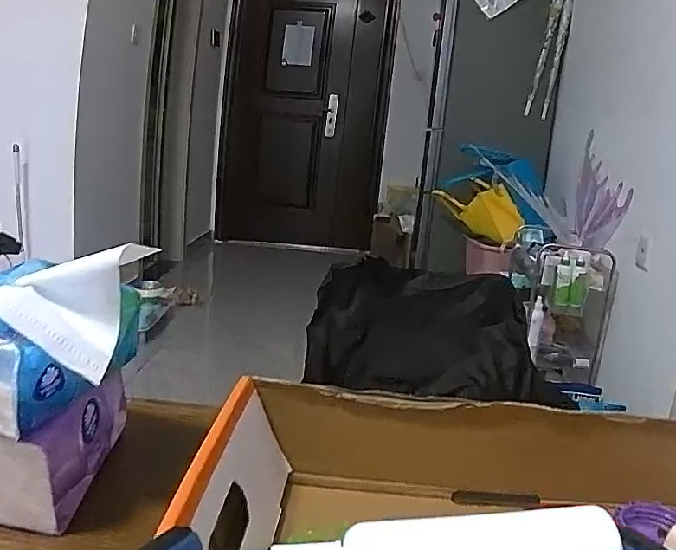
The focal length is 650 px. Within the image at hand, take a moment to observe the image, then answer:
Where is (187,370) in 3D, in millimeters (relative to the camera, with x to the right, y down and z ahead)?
(-576, 349, 2403)

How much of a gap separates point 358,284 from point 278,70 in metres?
3.355

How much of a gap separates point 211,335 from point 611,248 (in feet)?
5.549

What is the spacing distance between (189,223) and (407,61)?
1.847m

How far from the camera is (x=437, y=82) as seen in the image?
9.032ft

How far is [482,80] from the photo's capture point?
2.737m

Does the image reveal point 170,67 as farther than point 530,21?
Yes

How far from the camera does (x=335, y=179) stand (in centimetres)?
458.1

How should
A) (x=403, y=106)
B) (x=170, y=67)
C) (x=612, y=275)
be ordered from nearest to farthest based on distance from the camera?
(x=612, y=275)
(x=170, y=67)
(x=403, y=106)

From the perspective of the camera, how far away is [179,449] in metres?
0.426

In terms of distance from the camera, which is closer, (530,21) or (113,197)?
(530,21)

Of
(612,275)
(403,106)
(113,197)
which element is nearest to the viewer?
(612,275)

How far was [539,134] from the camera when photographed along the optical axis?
2.780m

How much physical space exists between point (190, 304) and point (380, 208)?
1859mm

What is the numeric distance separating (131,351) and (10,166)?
2.436m

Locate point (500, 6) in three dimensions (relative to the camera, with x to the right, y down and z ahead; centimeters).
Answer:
(68.2, -121.2, 264.5)

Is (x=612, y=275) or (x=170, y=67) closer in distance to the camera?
(x=612, y=275)

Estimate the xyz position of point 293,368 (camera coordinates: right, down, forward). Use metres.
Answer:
(-0.174, 0.362, 2.518)

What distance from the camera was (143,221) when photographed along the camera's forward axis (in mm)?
3427

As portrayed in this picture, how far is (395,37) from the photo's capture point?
4320mm

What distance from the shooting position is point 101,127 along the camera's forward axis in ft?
8.823

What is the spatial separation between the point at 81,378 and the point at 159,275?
339.2 centimetres

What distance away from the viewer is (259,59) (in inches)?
173.54
